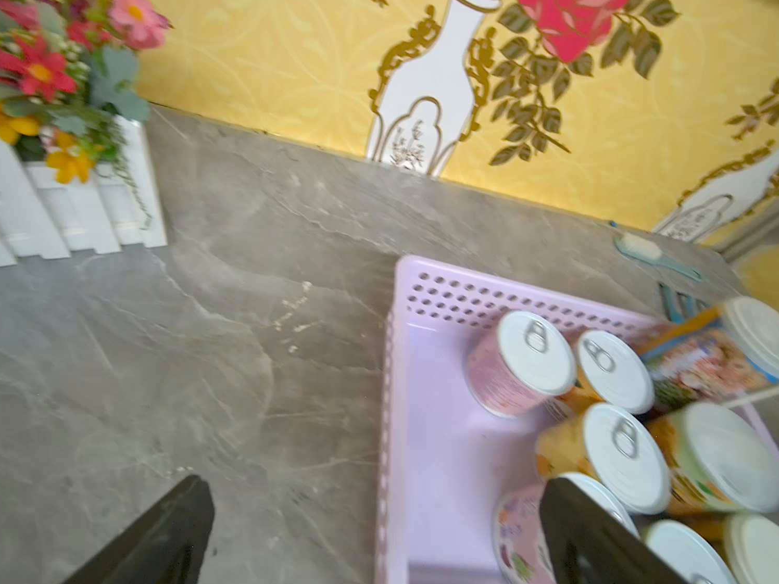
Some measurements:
Approach-axis distance from fingertips to the lavender basket near (453, 454), please. I need it in inches. Format: JSON
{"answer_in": 5.8}

Is the pink-labelled can near (519, 365) to the gripper's left or to its right? Format: JSON
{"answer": "right"}

How far away along the pointing direction is the pink-labelled can near (519, 365) from the gripper fingertips (inches)? Format: JSON
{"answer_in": 6.9}

how far left-right is the lavender basket near (453, 454) relative to the hand
I need it in inches. Format: JSON Positive means right.
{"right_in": 2.8}

